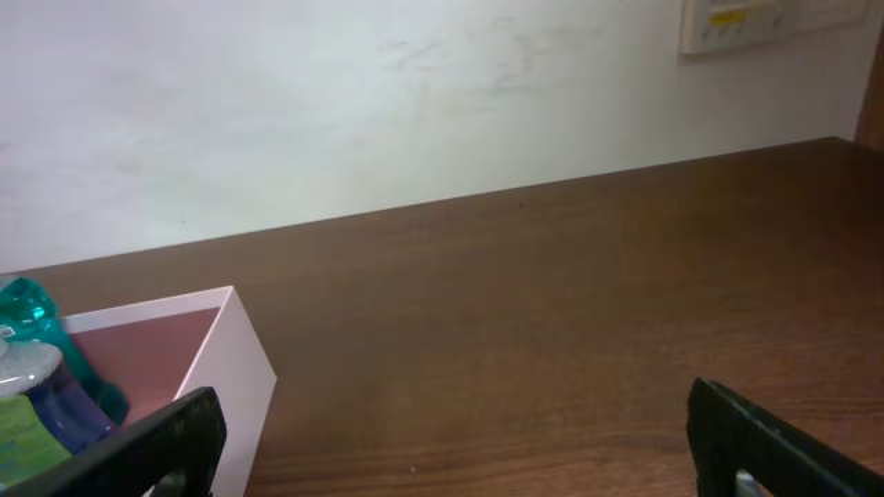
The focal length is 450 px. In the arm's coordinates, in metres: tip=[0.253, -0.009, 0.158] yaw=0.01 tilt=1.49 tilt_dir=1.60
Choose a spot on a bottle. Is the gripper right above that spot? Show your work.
Bottle: pixel (25, 316)
Going straight down, the gripper lands: below the picture
Offset right in the picture ≈ -0.282 m
Offset up in the picture ≈ 0.161 m
Picture right, in the arm's axes = (cos(yaw), sin(yaw)) = (cos(0.01), sin(0.01)) = (1.000, 0.010)
Picture up, in the arm's axes = (-sin(yaw), cos(yaw)) = (-0.010, 1.000)
Move = offset right * picture right + offset up * picture up = -0.282 * (1.000, 0.010) + 0.161 * (-0.010, 1.000) = (-0.284, 0.158) m
Goal = tip + move = (0.253, -0.009) + (-0.284, 0.158) = (-0.031, 0.149) m
Length of the move = sqrt((-0.284)^2 + 0.158^2) = 0.325 m
Lined up (within 0.02 m)? 0.325 >= 0.02, so no
